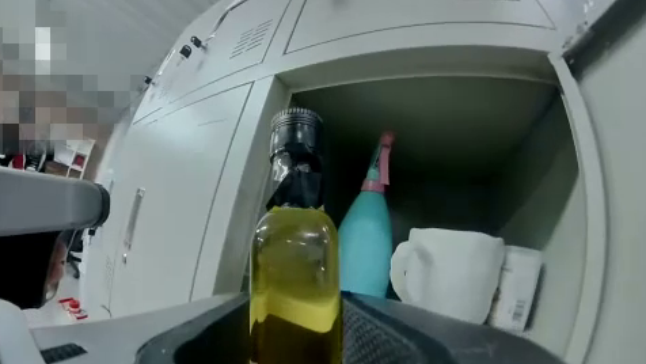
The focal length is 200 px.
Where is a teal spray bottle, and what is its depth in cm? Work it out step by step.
Pixel: (365, 239)
Endpoints: (347, 214), (389, 215)
Span in pixels = √((389 - 347)² + (215 - 214)²) = 42 px
Actual span ≈ 5.2 cm
Depth = focal length · actual span / span in pixels = 200 · 5.2 / 42 = 24.8 cm
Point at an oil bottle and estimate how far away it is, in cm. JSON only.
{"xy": [296, 308], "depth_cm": 8.8}
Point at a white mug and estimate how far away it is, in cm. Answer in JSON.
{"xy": [452, 268], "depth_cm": 14.5}
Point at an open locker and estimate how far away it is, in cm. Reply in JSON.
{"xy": [437, 88], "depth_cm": 15.3}
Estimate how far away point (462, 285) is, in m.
0.137
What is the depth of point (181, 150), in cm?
26.0
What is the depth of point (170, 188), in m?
0.246
